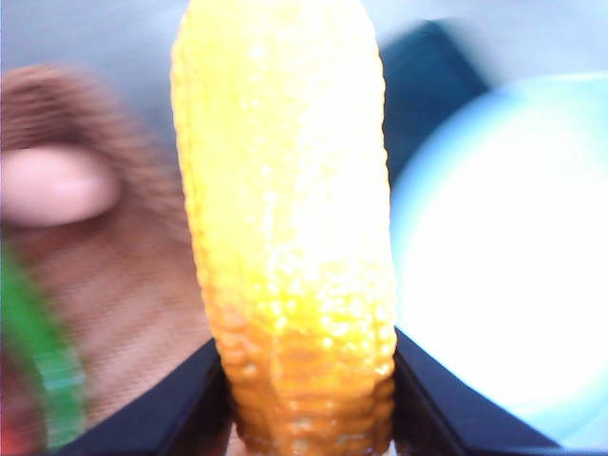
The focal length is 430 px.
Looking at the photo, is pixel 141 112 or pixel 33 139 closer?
pixel 33 139

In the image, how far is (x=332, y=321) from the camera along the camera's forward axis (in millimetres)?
82

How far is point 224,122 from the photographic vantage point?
0.080 metres

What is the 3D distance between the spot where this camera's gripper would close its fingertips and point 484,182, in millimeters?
144

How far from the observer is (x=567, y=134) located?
225mm

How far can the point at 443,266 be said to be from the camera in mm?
221

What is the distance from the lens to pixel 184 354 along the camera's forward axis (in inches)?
10.47

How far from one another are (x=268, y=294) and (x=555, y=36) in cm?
46.8

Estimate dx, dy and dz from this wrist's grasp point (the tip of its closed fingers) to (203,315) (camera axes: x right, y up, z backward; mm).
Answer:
(-69, -26, -151)

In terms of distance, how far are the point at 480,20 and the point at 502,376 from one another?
32.7cm

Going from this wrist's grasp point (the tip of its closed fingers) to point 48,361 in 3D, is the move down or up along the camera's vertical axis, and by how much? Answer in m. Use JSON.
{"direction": "down", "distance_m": 0.040}

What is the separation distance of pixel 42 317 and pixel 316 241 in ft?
0.685

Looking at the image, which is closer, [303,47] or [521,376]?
[303,47]

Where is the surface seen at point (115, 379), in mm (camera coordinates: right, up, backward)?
(-114, -88, -253)

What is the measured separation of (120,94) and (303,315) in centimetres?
28.6

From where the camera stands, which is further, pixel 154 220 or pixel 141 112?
pixel 141 112

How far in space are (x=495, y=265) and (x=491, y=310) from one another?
24 mm

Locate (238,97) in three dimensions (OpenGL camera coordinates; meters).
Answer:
(-0.013, 0.024, -0.080)

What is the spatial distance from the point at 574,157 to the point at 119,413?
241 mm

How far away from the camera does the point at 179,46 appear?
0.281 feet

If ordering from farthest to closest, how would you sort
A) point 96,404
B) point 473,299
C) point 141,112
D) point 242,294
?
point 141,112 → point 96,404 → point 473,299 → point 242,294

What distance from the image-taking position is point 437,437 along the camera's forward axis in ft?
0.252

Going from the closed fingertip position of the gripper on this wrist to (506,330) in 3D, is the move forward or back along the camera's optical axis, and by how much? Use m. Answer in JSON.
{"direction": "forward", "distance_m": 0.111}

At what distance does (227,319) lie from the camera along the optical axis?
85 millimetres

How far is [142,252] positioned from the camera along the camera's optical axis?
27.2cm

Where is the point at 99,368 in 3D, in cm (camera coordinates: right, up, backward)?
(-12.3, -8.1, -25.2)

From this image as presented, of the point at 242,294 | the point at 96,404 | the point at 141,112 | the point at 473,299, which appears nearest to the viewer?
the point at 242,294
